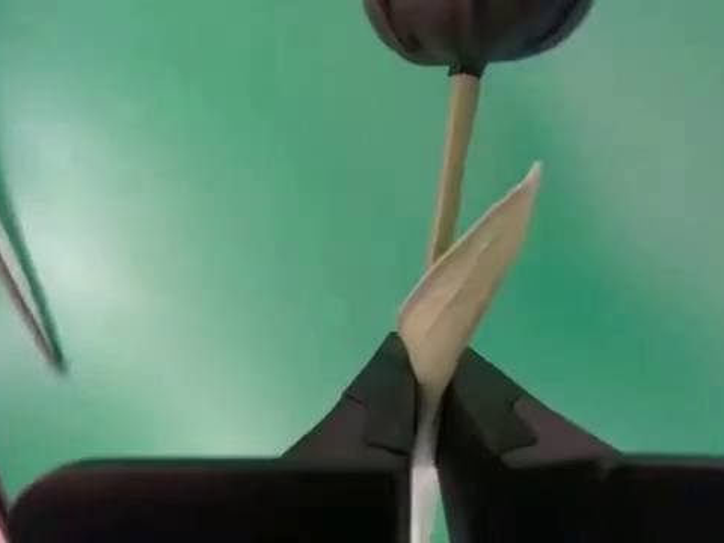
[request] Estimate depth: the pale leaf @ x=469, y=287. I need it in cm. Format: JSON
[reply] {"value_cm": 7.9}
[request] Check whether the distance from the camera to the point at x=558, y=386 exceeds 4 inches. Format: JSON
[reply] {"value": true}
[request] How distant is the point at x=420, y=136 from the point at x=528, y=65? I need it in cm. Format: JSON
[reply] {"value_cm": 4.2}
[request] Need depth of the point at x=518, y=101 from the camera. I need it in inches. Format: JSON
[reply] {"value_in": 6.3}
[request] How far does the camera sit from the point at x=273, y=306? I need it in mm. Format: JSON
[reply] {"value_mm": 205}
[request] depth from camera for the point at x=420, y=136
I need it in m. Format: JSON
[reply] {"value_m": 0.174}
